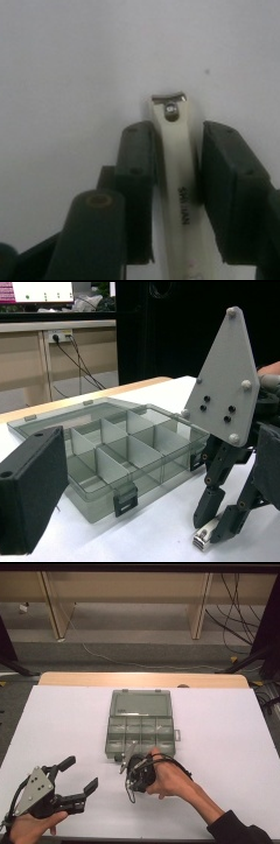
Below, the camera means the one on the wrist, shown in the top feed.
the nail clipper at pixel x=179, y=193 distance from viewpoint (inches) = 3
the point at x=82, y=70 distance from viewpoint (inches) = 4
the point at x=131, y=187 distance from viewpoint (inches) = 3
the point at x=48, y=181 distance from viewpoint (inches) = 4
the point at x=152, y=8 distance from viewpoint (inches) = 4
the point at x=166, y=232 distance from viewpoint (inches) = 4
